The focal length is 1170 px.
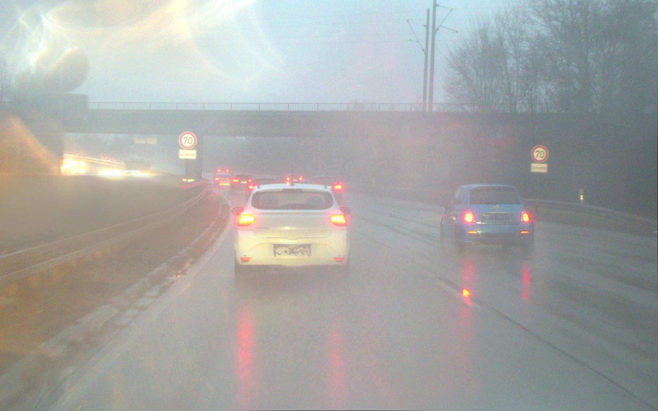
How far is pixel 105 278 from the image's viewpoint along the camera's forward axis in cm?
1674

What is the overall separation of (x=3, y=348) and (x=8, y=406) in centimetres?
237

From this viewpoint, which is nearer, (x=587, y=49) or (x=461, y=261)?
(x=461, y=261)

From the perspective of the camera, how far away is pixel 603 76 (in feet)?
163

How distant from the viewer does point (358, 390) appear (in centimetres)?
1625

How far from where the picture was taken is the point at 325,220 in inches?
643

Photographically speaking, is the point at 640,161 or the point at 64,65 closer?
the point at 64,65

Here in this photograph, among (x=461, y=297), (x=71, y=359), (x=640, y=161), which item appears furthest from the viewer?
(x=640, y=161)

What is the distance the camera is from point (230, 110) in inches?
1981

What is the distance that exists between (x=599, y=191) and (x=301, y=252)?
3565cm

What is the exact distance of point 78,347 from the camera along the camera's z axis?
34.1ft

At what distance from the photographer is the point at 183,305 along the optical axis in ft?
164

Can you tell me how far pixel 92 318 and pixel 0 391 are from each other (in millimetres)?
4199

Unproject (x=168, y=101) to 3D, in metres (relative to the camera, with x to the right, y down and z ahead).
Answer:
(-6.73, -4.22, 50.03)

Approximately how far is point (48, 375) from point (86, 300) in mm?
5276

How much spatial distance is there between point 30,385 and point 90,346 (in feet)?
7.00

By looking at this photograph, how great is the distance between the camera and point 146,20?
4944cm

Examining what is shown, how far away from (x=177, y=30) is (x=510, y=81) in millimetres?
14360

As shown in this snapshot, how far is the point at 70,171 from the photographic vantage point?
16.4 meters

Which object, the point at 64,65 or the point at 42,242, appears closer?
the point at 42,242

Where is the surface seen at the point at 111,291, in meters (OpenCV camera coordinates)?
(-2.78, 1.16, 15.16)

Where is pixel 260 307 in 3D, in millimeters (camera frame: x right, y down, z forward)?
(-916, 1461, 16336)

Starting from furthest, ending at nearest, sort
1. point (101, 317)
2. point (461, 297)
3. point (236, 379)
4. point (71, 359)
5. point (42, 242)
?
point (461, 297) → point (236, 379) → point (42, 242) → point (101, 317) → point (71, 359)
